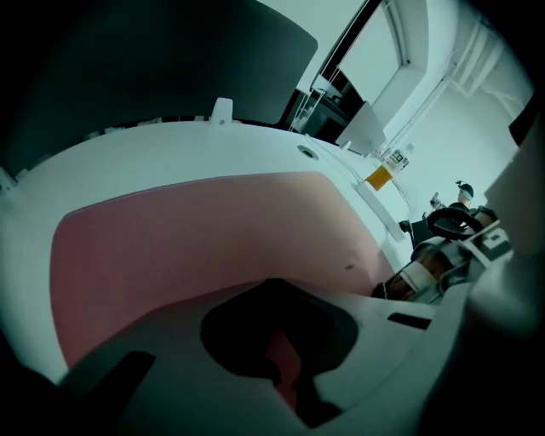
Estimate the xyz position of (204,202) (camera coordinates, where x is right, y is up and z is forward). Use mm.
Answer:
(-68, 15, 121)

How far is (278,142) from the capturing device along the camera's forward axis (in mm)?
277

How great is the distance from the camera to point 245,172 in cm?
17.1

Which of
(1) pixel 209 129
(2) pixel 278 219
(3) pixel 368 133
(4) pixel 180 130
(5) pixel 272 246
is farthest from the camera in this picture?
(3) pixel 368 133

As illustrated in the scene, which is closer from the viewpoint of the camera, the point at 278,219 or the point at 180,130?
the point at 278,219

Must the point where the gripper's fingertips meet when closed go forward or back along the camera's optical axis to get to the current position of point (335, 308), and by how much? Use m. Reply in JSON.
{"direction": "back", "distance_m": 0.055}

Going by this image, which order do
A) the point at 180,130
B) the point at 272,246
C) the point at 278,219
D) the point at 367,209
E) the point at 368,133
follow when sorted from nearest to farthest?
the point at 272,246
the point at 278,219
the point at 180,130
the point at 367,209
the point at 368,133

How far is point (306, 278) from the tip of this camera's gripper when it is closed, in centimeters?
2.9

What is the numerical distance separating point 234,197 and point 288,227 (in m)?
0.069

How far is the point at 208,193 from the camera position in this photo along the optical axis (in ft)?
0.419

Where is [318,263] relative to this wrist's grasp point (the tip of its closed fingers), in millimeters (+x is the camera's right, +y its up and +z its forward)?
(43, 2, 24)

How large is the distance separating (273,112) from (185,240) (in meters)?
0.336

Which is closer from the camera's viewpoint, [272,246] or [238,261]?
[238,261]

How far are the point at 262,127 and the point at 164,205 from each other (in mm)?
310

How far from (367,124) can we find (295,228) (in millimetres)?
715

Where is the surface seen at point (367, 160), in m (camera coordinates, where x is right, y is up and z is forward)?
(0.786, 0.471, 0.870)

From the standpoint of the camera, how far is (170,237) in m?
0.090

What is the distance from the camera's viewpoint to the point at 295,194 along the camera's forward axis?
18.5 cm

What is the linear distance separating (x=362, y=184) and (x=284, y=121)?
0.505 metres

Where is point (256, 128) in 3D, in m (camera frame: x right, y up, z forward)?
(-0.038, 0.220, 0.279)

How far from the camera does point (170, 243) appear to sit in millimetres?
88

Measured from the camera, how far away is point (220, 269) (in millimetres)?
95

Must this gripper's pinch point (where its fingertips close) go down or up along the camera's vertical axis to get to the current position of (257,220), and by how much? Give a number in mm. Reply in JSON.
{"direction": "up", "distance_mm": 50}

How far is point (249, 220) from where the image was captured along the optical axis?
5.13 inches

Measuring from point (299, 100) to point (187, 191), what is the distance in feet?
2.141

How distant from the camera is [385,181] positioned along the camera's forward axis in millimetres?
344

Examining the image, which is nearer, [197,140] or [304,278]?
[304,278]
